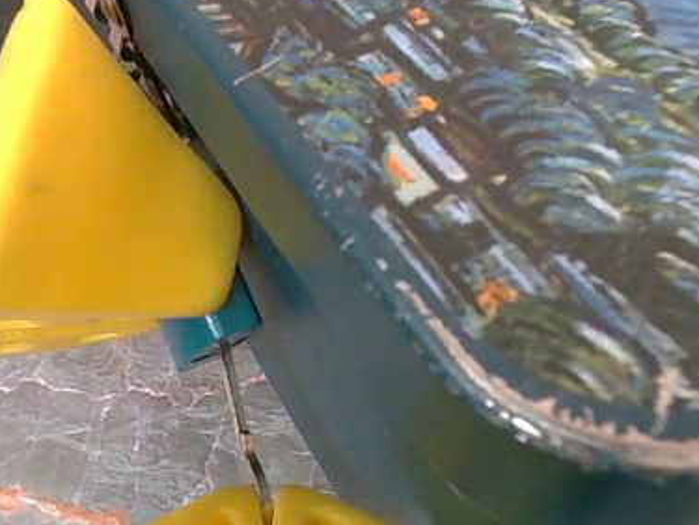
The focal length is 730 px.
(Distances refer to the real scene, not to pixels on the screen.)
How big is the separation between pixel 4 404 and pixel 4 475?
1.9cm

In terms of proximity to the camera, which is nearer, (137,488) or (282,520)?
(282,520)

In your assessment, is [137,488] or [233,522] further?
[137,488]

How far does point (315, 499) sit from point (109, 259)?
1.47 inches

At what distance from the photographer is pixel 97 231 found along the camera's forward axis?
74 millimetres

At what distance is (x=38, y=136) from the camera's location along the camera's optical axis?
67mm

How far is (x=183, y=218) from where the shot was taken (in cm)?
8.5

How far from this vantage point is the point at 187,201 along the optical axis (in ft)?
0.28

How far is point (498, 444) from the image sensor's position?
5.0cm

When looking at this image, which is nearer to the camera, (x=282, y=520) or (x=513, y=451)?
(x=513, y=451)

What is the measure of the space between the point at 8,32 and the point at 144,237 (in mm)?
25

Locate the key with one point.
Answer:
[243, 440]

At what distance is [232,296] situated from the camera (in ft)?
0.31

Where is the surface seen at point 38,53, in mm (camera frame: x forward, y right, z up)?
(68, -31, 21)

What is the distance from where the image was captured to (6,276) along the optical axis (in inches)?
2.55

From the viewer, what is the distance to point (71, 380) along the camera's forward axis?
18.7cm

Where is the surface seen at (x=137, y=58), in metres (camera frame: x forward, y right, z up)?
(0.093, -0.028, 0.027)

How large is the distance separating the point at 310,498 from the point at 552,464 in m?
0.05
